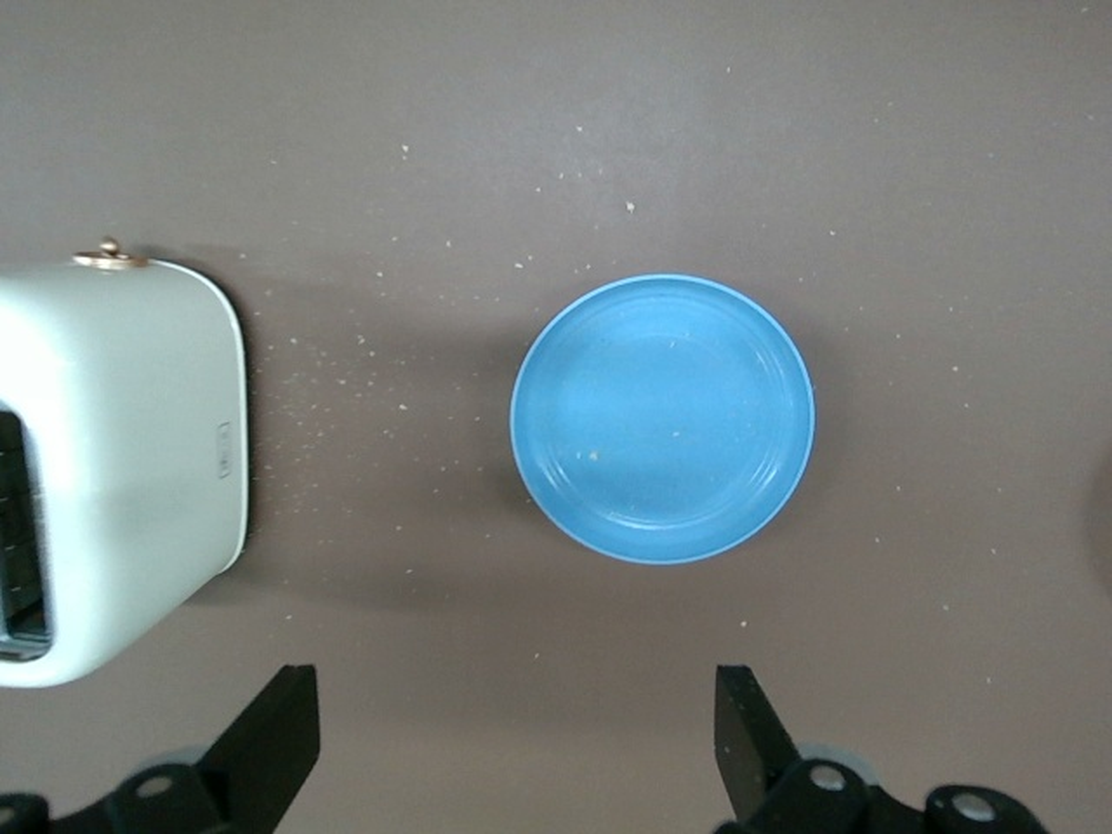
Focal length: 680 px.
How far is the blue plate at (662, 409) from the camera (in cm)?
44.2
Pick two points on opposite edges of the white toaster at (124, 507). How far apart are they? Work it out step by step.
True size ≈ 23.1 cm
Edges: (124, 254), (124, 647)
Size in pixels = 647 - 254 = 393 px
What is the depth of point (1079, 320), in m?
0.433
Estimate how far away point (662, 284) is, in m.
0.423
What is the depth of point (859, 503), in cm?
47.5
